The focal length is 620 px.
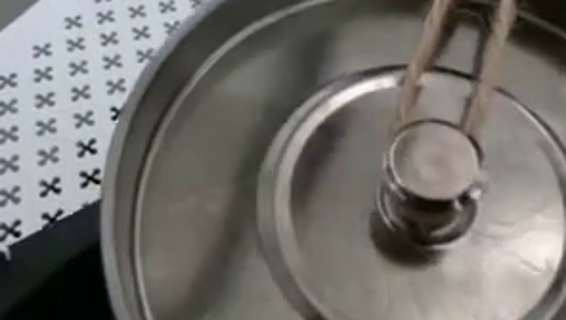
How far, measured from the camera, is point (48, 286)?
7.2 cm

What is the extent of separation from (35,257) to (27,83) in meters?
0.15

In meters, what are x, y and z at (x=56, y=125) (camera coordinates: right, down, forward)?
(-0.071, -0.011, 0.202)

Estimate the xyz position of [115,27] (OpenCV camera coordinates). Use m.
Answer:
(-0.060, -0.048, 0.226)

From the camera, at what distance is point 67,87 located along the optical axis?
211 mm

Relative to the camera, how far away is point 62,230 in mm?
84

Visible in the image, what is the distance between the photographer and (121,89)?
0.21 m

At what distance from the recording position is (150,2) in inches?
9.18

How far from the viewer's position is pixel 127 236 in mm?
76

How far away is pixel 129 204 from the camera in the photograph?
0.08 metres

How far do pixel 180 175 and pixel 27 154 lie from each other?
0.13 m

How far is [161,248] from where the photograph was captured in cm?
7.8

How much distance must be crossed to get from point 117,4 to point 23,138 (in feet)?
0.21

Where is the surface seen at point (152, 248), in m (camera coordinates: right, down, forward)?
(-0.016, 0.010, 0.078)

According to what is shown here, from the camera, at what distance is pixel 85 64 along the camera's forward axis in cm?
21.6
